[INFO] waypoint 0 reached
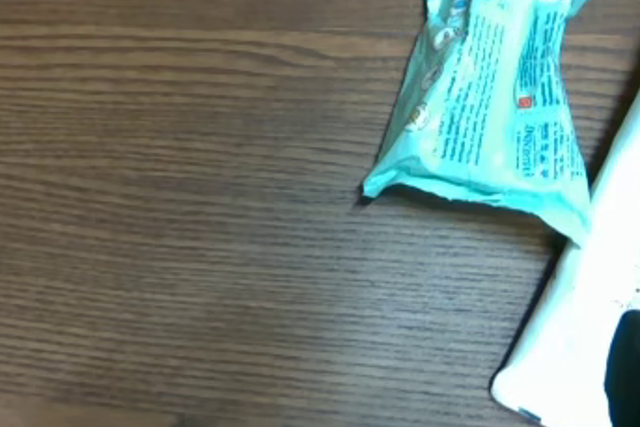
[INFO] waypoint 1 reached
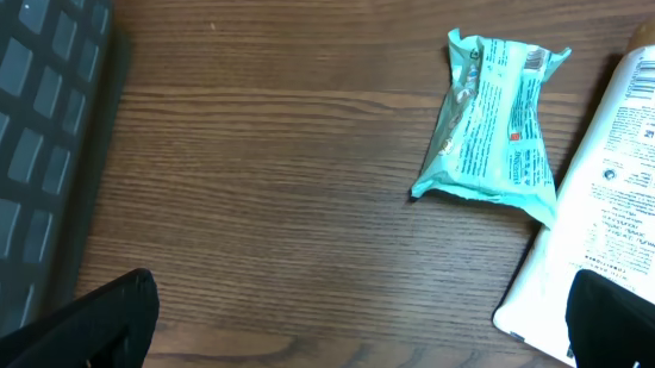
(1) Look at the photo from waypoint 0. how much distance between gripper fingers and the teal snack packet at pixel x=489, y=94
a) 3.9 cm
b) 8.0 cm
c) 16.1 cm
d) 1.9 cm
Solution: c
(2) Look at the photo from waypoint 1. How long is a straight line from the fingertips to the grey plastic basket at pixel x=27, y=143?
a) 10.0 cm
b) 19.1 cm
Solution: b
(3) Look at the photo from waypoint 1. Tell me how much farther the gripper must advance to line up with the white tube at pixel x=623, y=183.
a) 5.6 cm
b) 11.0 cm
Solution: b
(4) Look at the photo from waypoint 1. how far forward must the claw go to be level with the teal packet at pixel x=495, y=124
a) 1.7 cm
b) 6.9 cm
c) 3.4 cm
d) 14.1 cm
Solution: d
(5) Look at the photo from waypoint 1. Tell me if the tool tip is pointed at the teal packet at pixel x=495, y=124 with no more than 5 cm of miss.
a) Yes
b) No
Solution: b
